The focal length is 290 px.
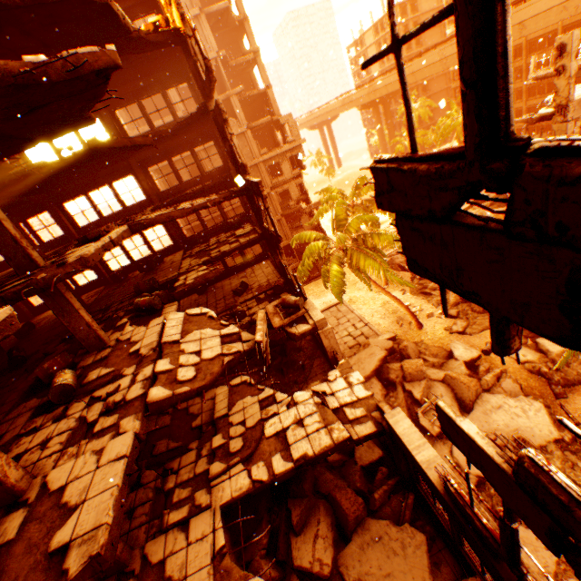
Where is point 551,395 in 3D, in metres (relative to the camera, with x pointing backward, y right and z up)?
(-15.79, 14.19, -5.70)

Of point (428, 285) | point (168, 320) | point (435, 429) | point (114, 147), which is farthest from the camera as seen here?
point (428, 285)

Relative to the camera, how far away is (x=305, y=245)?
39719 mm

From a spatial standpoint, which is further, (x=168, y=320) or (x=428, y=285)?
(x=428, y=285)

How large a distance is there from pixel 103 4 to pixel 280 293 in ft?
38.4

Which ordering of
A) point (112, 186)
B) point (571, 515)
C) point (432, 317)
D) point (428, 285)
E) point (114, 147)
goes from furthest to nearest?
point (428, 285)
point (432, 317)
point (112, 186)
point (114, 147)
point (571, 515)

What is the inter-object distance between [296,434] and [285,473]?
0.95 m

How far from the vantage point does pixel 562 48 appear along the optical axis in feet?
35.6

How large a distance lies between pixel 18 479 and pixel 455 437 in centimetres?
733

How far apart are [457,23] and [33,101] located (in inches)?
260

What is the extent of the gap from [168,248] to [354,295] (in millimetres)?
18970

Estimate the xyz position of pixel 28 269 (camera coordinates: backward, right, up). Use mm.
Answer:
(-8234, -7424, 605)

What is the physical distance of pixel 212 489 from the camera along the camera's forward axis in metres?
7.40

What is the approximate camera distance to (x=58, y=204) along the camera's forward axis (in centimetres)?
1612

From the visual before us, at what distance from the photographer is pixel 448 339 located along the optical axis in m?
20.7

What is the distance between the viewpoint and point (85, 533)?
13.5ft

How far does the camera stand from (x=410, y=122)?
7.23ft

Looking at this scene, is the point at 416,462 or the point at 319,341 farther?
the point at 319,341

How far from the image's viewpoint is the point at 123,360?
27.5 ft

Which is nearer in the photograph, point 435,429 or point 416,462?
point 416,462

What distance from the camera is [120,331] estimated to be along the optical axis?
33.4 ft

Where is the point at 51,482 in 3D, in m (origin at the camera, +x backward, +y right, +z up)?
(-5.20, -4.28, -3.44)

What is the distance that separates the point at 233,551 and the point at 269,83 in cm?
3855
